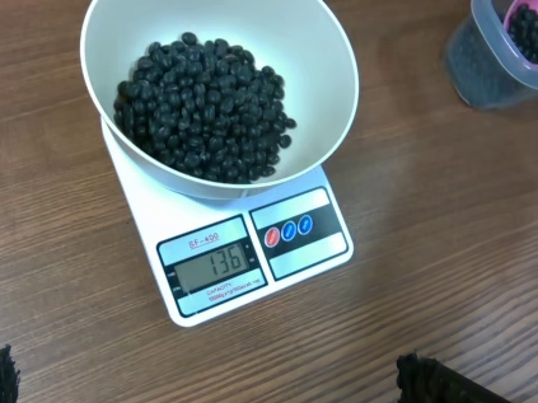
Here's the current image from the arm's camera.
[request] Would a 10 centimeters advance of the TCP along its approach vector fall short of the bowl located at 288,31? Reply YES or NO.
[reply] YES.
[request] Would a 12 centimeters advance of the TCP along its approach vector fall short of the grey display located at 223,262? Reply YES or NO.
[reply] YES.
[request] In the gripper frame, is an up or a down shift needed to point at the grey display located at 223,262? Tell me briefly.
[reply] Move the gripper down.
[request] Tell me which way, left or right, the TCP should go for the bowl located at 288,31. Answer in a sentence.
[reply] In the photo, the bowl located at 288,31 is found to the right of the gripper.
